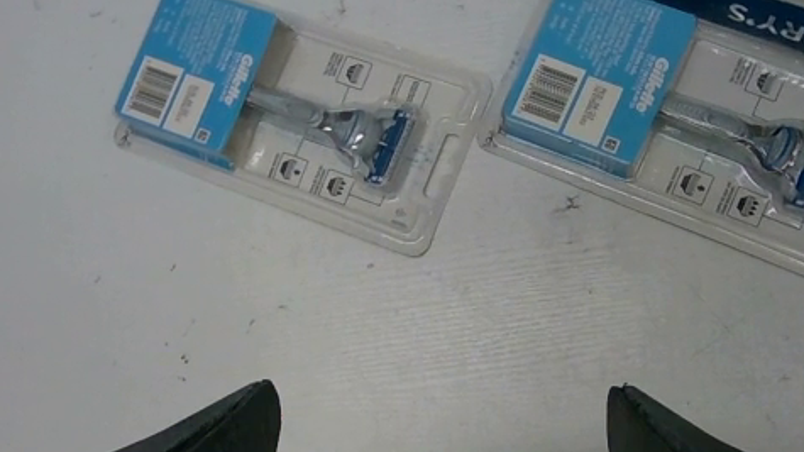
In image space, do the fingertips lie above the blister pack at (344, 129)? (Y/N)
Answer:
N
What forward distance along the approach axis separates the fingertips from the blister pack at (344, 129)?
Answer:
21.0 centimeters
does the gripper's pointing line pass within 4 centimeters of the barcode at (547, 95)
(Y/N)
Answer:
N
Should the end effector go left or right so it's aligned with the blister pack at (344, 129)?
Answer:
left
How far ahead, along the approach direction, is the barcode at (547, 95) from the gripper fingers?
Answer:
20.6 centimeters
